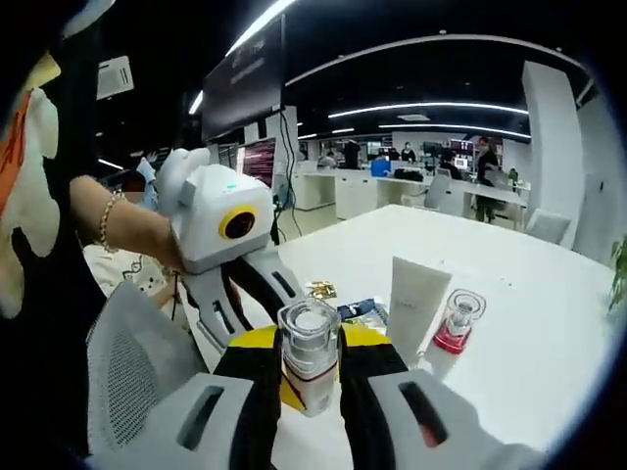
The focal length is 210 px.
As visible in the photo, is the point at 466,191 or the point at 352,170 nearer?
the point at 466,191

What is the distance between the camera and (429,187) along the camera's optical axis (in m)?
2.030

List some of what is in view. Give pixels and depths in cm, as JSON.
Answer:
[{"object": "bottle", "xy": [310, 354], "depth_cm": 10.1}, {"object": "tube", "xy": [413, 302], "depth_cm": 17.8}]

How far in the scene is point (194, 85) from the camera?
232.3 centimetres

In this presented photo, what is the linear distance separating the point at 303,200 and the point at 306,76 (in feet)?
7.925

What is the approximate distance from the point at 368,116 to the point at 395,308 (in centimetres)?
596.5

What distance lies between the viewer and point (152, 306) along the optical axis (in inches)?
10.41

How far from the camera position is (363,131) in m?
5.243

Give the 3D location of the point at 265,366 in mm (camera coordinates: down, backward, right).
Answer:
(52, -70, -18)

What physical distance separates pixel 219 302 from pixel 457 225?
0.985 m

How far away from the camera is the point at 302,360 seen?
0.333ft

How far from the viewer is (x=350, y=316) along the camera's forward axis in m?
0.369

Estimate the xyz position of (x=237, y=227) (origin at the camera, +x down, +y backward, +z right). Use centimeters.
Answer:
(-0.5, -13.0, -4.8)

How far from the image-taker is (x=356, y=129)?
17.111 feet

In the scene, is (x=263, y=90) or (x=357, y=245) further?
(x=357, y=245)

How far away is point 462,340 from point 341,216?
316.6cm

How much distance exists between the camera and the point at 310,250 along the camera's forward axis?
2.204ft

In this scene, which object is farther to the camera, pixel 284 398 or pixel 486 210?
pixel 486 210
